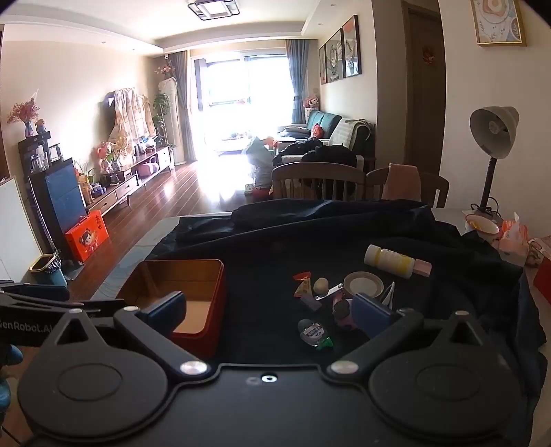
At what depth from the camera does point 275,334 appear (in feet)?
1.254

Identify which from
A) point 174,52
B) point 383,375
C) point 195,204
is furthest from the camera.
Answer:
point 174,52

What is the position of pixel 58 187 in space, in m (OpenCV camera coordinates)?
(-1.831, -0.422, 1.608)

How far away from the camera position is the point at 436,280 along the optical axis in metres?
0.446

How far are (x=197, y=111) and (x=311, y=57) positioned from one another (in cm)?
234.2

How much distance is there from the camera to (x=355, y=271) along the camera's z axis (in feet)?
1.638

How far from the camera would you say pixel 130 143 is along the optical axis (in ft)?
10.318

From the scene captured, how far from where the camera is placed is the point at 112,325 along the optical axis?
2.92 inches

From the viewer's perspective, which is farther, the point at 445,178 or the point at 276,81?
the point at 276,81

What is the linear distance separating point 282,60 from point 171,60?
2.088m

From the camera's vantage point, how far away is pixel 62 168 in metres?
1.645

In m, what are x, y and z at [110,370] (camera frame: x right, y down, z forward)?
(-0.040, 0.034, 0.048)

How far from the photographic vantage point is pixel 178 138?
4.283 meters

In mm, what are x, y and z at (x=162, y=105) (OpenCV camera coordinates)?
(-1901, -2291, 3769)

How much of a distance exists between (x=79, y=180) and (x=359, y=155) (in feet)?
9.005

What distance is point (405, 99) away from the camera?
1.787 meters

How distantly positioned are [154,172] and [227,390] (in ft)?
13.576

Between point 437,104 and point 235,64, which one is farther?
point 235,64

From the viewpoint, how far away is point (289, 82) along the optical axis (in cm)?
415.3

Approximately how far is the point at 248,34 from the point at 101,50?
7.698 ft

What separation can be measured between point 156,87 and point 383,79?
3897 mm

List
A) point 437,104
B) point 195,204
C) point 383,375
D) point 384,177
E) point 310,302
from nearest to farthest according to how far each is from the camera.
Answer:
point 383,375 < point 310,302 < point 384,177 < point 437,104 < point 195,204

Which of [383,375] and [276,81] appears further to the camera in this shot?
[276,81]
